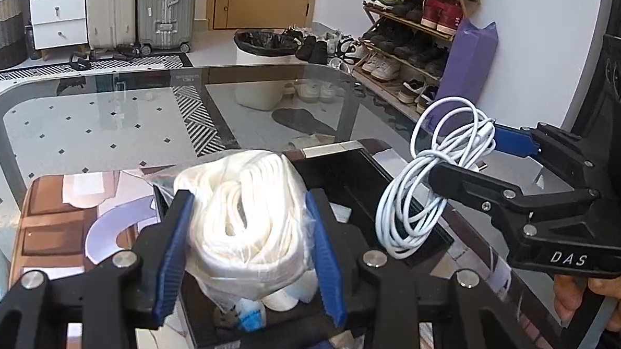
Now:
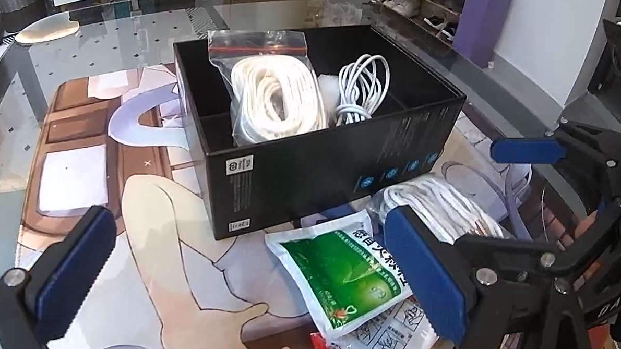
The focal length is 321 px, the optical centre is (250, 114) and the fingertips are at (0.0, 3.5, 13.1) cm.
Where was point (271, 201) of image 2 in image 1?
out of view
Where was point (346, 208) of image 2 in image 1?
[326, 346]
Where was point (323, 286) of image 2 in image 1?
out of view
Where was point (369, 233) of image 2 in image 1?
out of view
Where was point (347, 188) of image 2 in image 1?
[326, 326]
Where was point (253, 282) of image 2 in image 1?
out of view
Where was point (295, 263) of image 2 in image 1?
out of view
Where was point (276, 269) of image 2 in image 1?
out of view
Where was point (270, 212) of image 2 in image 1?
out of view
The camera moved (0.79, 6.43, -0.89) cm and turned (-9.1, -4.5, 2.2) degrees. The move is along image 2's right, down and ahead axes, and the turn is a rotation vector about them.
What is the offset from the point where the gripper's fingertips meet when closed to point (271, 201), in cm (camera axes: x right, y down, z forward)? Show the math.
Same point in image 1: out of view, so can't triangulate
Estimated depth: about 17.1 cm
Right of the camera = (x - centre x) * depth / focal length = (271 - 250) * 17.1 / 321 = 1.1 cm
Down from the camera = (y - centre y) * depth / focal length = (201 - 114) * 17.1 / 321 = 4.6 cm
From the fingertips = (right, down, depth) - fingertips = (1.1, 4.6, 17.1) - (0.0, 3.5, 13.1) = (1.1, 1.1, 4.0) cm
Between the fingers? no
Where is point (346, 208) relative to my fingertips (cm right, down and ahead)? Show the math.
Same point in image 1: (326, 346)
Lens distortion: too large to triangulate
Estimated depth: about 20.0 cm
Right of the camera: about 6.4 cm
Down from the camera: about 6.2 cm
From the fingertips = (right, down, depth) - fingertips = (6.4, 6.2, 20.0) - (0.0, 3.5, 13.1) = (6.4, 2.7, 6.9) cm
Between the fingers? no
